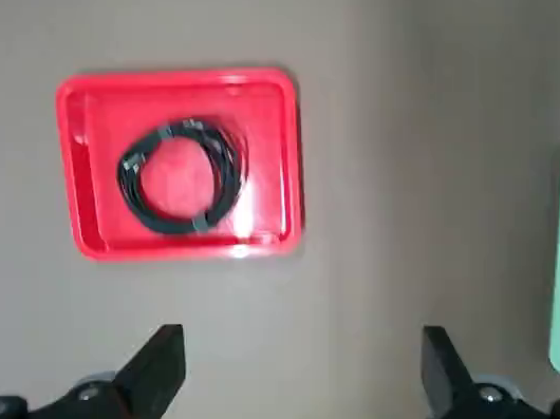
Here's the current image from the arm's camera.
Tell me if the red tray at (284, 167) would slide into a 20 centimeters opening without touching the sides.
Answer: No.
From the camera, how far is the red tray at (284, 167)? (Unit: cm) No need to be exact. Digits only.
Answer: 62
